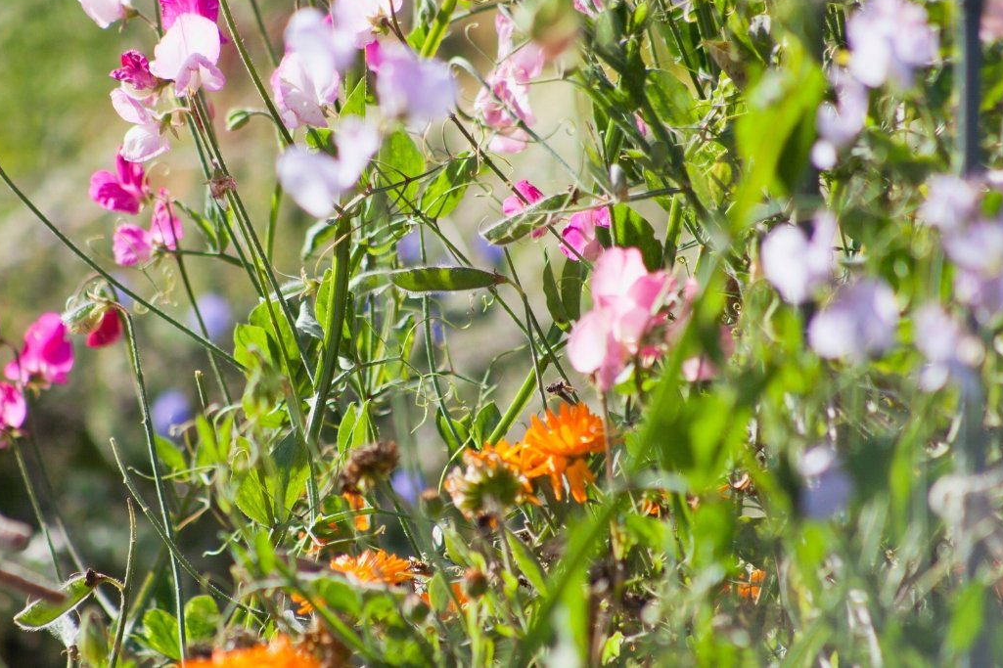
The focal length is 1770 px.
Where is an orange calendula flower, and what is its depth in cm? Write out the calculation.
Position in the image: (259, 657)
Endpoints: (176, 667), (321, 662)
Span in the image = √((321 − 176)² + (667 − 662)²) = 145 px
Real span ≈ 6.0 cm
Depth = focal length × real span ÷ span in the image = 1770 × 6.0 ÷ 145 = 73.2 cm
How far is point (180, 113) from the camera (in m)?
0.92
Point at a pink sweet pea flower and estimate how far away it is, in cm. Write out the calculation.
Position in the image: (329, 168)
Endpoints: (293, 197), (376, 129)
Span in the image = √((376 − 293)² + (197 − 129)²) = 107 px
Real span ≈ 4.0 cm
Depth = focal length × real span ÷ span in the image = 1770 × 4.0 ÷ 107 = 66.2 cm
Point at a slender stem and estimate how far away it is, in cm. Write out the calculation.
Position in the image: (157, 474)
Endpoints: (128, 314), (184, 652)
Span in the image = √((184 − 128)² + (652 − 314)²) = 343 px
Real span ≈ 17.1 cm
Depth = focal length × real span ÷ span in the image = 1770 × 17.1 ÷ 343 = 88.2 cm
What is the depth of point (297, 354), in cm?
93.6
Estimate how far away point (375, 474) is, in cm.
80.1
